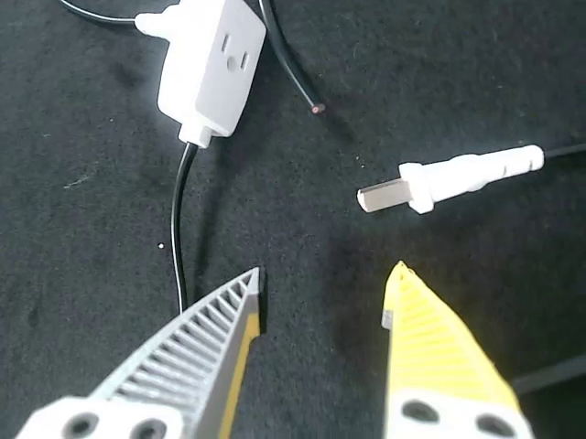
The point at column 562, row 286 to the loose plug at column 449, row 178, how far, in m? Digits only.
=> 0.046
What distance separates the point at column 302, row 24 from the camera, in m? Digits only.
=> 0.168
Depth estimate for the loose plug at column 449, row 178, please. [m] Digits only.
=> 0.127
Between the point at column 529, row 412 and the point at column 309, row 230, which is at greater depth?
=> point at column 309, row 230
Given the point at column 437, row 334 and the point at column 533, row 134, return the one farther from the camera.
=> point at column 533, row 134
What's the length of the vector from the point at column 437, row 334 to the point at column 529, row 412, in m? Digits only.
=> 0.050
Estimate how far from the lens the point at column 128, row 416 is. [m] Digits only.
=> 0.071
How far from the camera would you say the point at column 562, row 286 is, in m? Digits only.
=> 0.124
